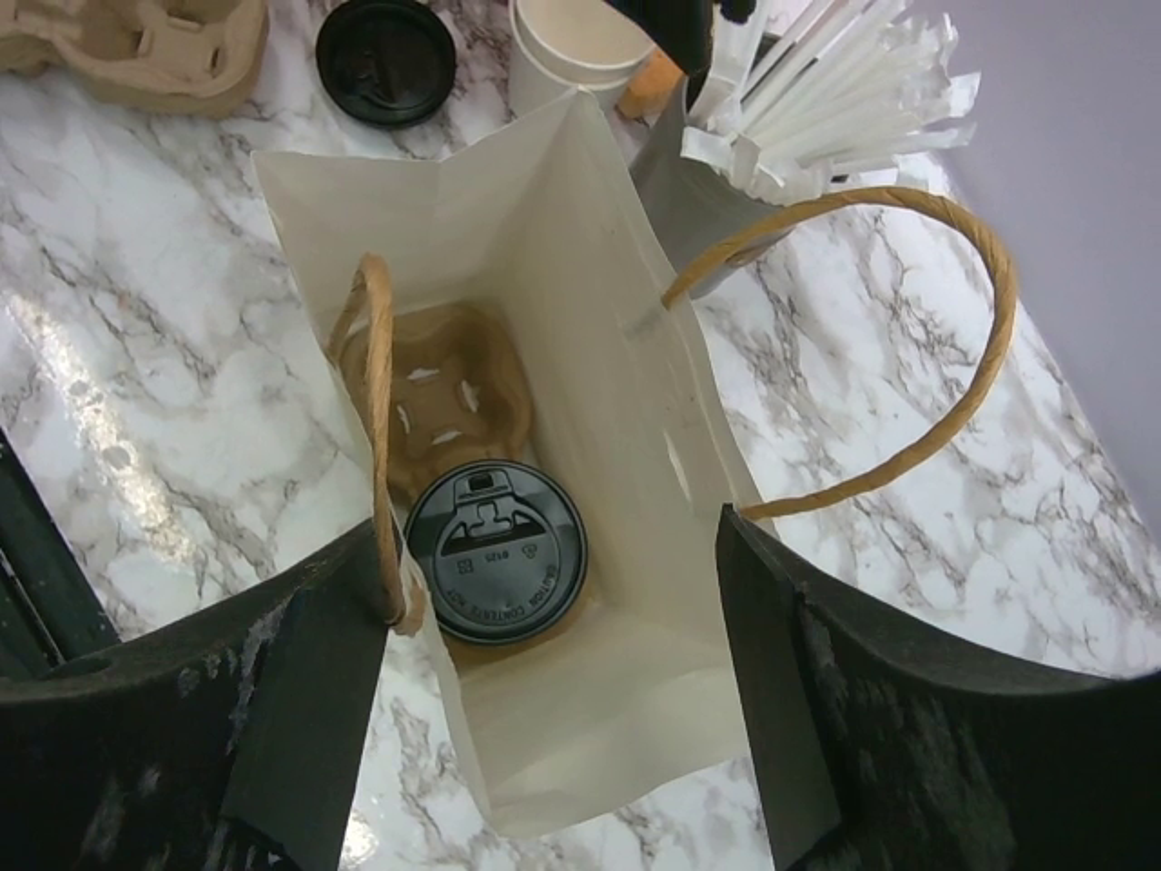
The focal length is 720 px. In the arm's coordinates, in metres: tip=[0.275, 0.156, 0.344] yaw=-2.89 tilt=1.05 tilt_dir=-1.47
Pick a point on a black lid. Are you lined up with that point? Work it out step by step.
Black lid: pixel (497, 543)
Where the gripper would land, going straight down: (472, 545)
Error right in the picture ≈ 0.011 m
Error up in the picture ≈ 0.000 m
Picture right, in the arm's axes = (cos(yaw), sin(yaw)) = (cos(-2.89), sin(-2.89)) = (-0.969, -0.249)
Picture up, in the arm's axes = (-sin(yaw), cos(yaw)) = (0.249, -0.969)
Move = error right × picture right + error up × picture up = 0.011 × (-0.969, -0.249) + 0.000 × (0.249, -0.969) = (-0.011, -0.003) m
Target = tip + move = (0.275, 0.156) + (-0.011, -0.003) = (0.264, 0.153) m
Length of the move = √((-0.011)² + (-0.003)²) = 0.011 m
Lined up (within 0.02 m)? 0.011 < 0.02, so yes
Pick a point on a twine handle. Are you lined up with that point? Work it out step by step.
Twine handle: pixel (949, 213)
Where the gripper would land, going straight down: (472, 545)
Error right in the picture ≈ 0.090 m
Error up in the picture ≈ 0.072 m
Picture right, in the arm's axes = (cos(yaw), sin(yaw)) = (cos(-2.89), sin(-2.89)) = (-0.969, -0.249)
Picture up, in the arm's axes = (-sin(yaw), cos(yaw)) = (0.249, -0.969)
Move = error right × picture right + error up × picture up = 0.090 × (-0.969, -0.249) + 0.072 × (0.249, -0.969) = (-0.069, -0.092) m
Target = tip + move = (0.275, 0.156) + (-0.069, -0.092) = (0.206, 0.064) m
Length of the move = √((-0.069)² + (-0.092)²) = 0.115 m
Lined up (within 0.02 m)? 0.115 ≥ 0.02, so no
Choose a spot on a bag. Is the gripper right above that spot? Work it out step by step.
Bag: pixel (526, 225)
Where the gripper would land, going straight down: (472, 545)
Error right in the picture ≈ 0.019 m
Error up in the picture ≈ 0.144 m
Picture right, in the arm's axes = (cos(yaw), sin(yaw)) = (cos(-2.89), sin(-2.89)) = (-0.969, -0.249)
Picture up, in the arm's axes = (-sin(yaw), cos(yaw)) = (0.249, -0.969)
Move = error right × picture right + error up × picture up = 0.019 × (-0.969, -0.249) + 0.144 × (0.249, -0.969) = (0.017, -0.144) m
Target = tip + move = (0.275, 0.156) + (0.017, -0.144) = (0.292, 0.012) m
Length of the move = √(0.017² + (-0.144)²) = 0.145 m
Lined up (within 0.02 m)? 0.145 ≥ 0.02, so no
